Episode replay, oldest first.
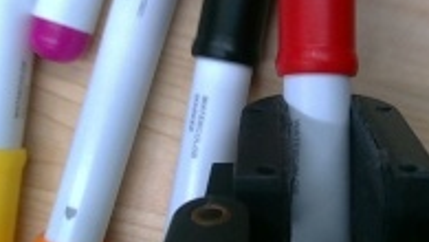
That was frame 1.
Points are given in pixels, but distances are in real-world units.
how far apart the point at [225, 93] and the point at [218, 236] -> It's about 5.8 cm.
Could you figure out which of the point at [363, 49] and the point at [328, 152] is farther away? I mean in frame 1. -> That would be the point at [363, 49].
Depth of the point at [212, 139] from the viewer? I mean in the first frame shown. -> It's about 12.0 cm away.
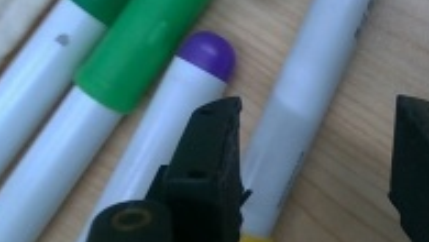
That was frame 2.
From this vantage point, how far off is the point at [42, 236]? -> About 14.2 cm.
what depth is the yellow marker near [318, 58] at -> It's roughly 11.5 cm from the lens.
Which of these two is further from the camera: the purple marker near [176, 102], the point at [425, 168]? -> Looks like the purple marker near [176, 102].
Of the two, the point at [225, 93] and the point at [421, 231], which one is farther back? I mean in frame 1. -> I think the point at [225, 93].
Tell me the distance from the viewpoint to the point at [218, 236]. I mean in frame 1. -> It's roughly 6.6 cm from the lens.
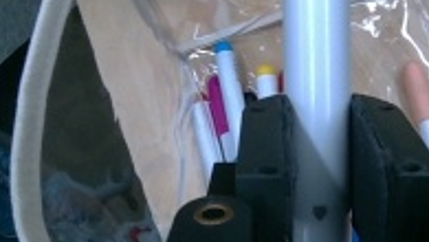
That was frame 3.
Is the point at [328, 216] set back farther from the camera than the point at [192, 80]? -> No.
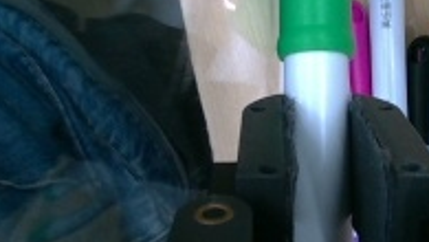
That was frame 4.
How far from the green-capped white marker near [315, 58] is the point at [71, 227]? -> I'd say 19.0 cm.
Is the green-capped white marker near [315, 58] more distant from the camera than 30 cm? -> No.
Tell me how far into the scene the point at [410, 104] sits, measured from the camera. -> 19.5 cm from the camera.
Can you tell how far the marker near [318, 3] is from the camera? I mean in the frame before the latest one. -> About 11.1 cm.
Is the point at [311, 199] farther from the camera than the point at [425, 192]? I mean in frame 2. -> Yes.
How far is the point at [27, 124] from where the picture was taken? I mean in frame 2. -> About 13.2 cm from the camera.
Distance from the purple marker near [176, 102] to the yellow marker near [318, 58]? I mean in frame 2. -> Around 3.7 cm, point to point.
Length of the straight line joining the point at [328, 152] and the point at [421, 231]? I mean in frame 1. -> About 2.3 cm apart.
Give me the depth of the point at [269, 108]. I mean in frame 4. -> Maybe 10.3 cm.
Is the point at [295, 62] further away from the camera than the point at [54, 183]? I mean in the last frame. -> No.
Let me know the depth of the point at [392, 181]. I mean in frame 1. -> I'd say 6.9 cm.
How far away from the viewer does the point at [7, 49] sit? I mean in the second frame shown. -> The camera is 13.9 cm from the point at [7, 49].
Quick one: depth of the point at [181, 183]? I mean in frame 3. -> Somewhere near 35.5 cm.
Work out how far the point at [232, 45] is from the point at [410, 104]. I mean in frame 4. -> They're about 9.0 cm apart.
